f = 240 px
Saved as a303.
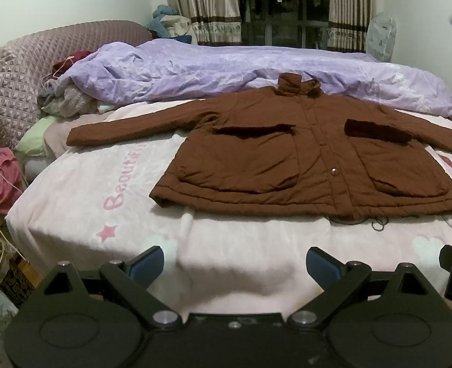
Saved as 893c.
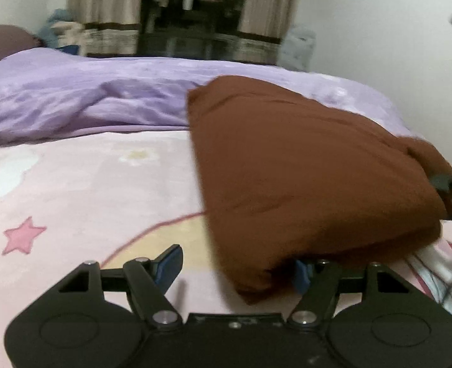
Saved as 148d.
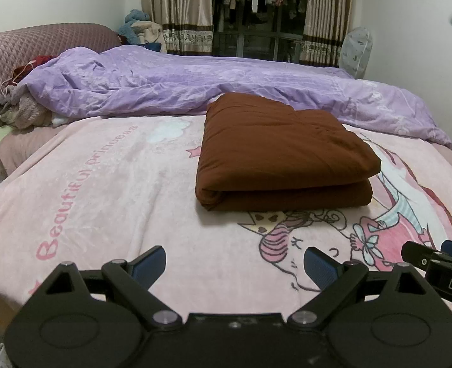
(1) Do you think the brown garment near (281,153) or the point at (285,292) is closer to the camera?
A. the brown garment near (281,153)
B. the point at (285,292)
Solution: B.
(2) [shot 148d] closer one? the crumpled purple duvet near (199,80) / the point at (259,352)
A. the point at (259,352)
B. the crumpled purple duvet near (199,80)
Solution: A.
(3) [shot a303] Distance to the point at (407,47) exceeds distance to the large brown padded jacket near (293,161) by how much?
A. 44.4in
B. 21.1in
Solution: A.
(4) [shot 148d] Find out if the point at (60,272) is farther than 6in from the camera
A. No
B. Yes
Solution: A.
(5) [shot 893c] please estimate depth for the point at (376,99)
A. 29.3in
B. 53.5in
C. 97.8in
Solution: A.
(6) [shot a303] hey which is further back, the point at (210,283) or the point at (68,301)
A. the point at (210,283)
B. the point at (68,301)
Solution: A.
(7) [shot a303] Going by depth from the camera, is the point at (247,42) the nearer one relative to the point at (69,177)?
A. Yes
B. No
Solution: B.
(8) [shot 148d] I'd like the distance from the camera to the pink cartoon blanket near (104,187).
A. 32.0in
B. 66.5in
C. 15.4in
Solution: C.
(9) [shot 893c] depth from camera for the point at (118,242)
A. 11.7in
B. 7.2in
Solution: B.
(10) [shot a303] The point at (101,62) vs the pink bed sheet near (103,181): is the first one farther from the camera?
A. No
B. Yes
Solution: B.
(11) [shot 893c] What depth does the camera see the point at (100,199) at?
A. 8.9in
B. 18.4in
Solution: A.
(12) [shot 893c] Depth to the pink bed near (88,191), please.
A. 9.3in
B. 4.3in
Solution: A.
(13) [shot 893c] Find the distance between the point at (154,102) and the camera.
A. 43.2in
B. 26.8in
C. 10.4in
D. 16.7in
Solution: D.
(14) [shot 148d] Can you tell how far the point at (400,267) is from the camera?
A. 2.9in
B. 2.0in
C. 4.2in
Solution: A.
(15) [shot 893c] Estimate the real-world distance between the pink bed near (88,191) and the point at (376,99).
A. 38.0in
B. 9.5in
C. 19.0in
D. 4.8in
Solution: A.
